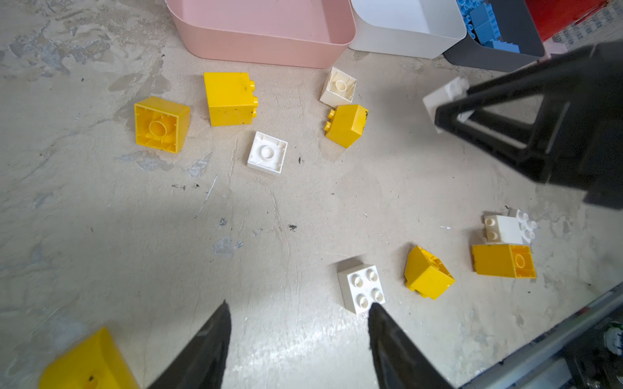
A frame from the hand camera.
Prompt: Once the picture is given a quarter turn to the left, is the white lego seen at [360, 282] positioned lower or higher than the yellow brick seen at [232, 101]? Format: JSON
Response: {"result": "higher"}

Prompt: After rotating the image a quarter turn to the left, would the yellow brick seen at [232, 101] sit below or above the white lego seen at [360, 282]? Format: JSON
Response: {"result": "below"}

